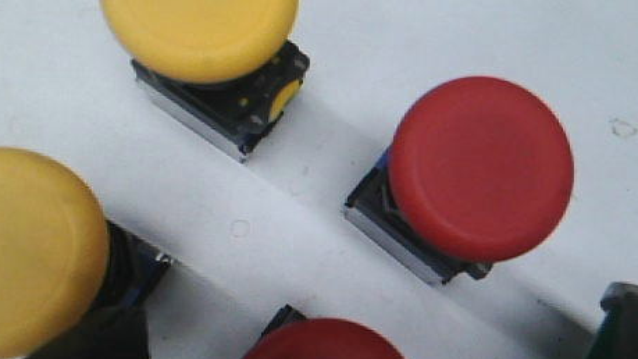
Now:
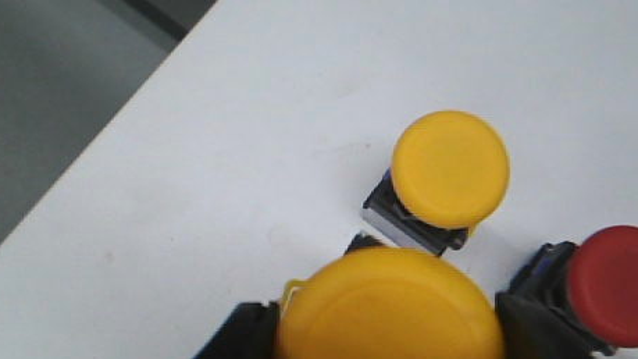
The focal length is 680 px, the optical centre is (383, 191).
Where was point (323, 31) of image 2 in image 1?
out of view
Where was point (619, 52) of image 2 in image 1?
out of view
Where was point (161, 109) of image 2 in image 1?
out of view
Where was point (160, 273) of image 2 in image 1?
out of view
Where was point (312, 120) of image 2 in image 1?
out of view
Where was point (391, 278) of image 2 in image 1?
moved
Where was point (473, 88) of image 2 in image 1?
out of view
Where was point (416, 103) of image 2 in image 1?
out of view
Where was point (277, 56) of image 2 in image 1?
out of view
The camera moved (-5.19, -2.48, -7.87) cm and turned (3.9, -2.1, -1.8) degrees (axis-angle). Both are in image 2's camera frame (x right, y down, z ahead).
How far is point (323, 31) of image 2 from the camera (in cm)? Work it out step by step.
In image 1: out of view, so can't triangulate
Depth ≈ 30.4 cm
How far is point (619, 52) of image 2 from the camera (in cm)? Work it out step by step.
In image 1: out of view, so can't triangulate
Depth ≈ 32.0 cm
